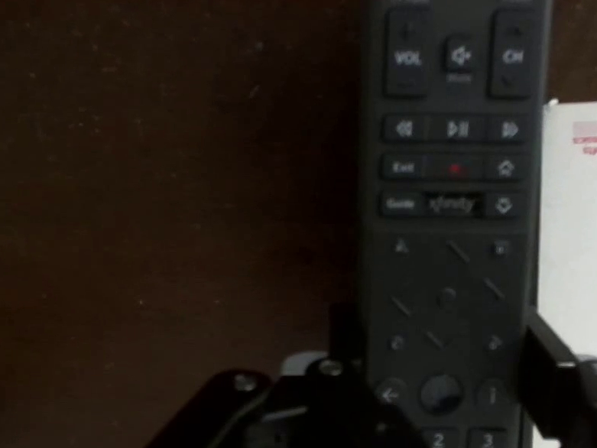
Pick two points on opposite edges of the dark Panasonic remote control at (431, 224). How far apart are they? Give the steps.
Actual size ~ 4.4 cm
Opposite edges: (362, 221), (537, 229)
Size in pixels = sqrt((537 - 362)**2 + (229 - 221)**2) = 175 px
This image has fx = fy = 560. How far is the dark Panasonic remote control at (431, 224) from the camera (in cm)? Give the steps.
Distance = focal length * actual size / size in pixels = 560 * 4.4 / 175 = 14.1 cm
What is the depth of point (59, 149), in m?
0.193
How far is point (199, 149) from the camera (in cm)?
19.4
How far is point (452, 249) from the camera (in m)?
0.142
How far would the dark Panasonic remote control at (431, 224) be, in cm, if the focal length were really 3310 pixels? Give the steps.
Distance = focal length * actual size / size in pixels = 3310 * 4.4 / 175 = 83.2 cm
